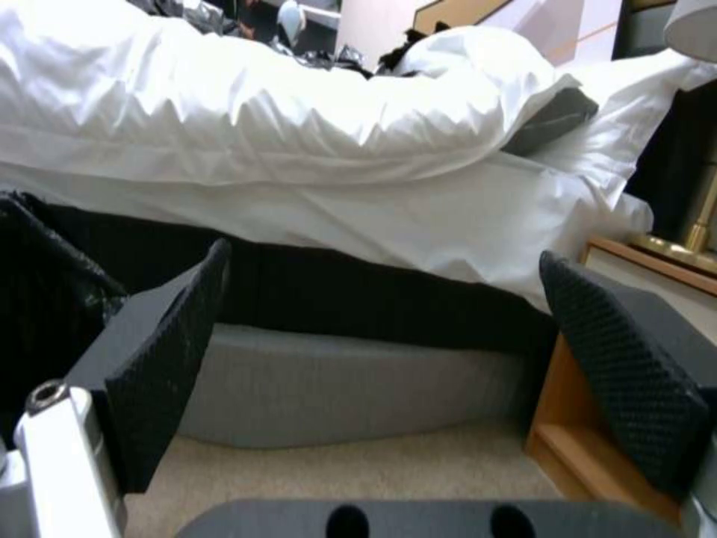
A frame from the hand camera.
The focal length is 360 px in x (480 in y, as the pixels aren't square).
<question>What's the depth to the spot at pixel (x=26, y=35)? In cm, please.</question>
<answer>45.4 cm</answer>
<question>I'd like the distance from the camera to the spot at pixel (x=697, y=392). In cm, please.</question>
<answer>7.0 cm</answer>
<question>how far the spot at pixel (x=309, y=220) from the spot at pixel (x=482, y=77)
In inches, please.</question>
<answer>15.4 in</answer>
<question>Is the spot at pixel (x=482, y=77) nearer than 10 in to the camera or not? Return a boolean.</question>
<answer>false</answer>
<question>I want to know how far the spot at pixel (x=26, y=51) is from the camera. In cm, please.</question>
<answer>45.5 cm</answer>
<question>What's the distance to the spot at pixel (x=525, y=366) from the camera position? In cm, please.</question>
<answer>92.5 cm</answer>
